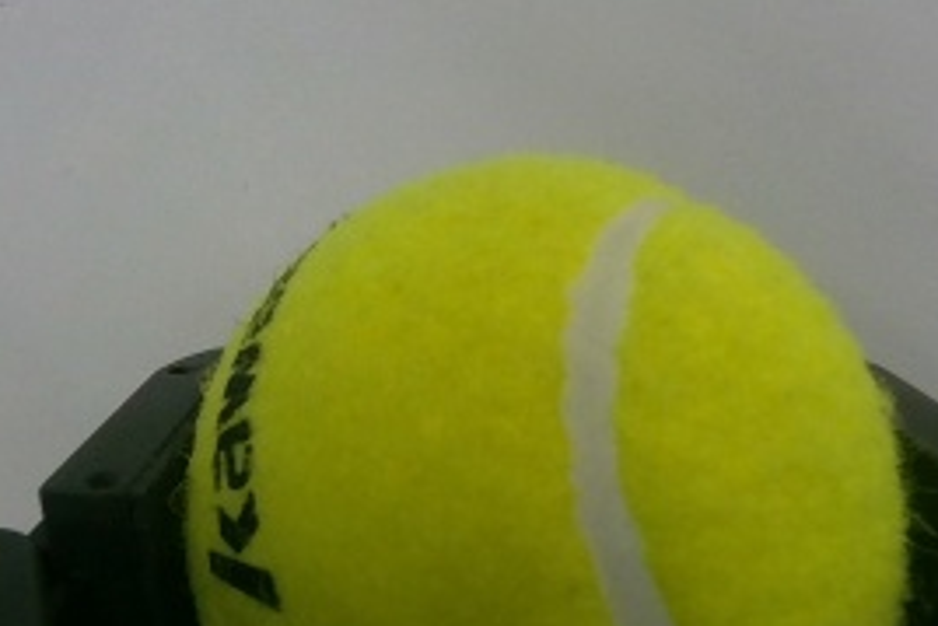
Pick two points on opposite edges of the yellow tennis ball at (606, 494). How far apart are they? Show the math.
Actual span ≈ 6.6 cm
Opposite edges: (190, 494), (901, 494)
Span in pixels = 901 - 190 = 711 px
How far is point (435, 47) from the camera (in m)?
0.125
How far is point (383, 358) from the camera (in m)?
0.061
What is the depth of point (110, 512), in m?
0.071
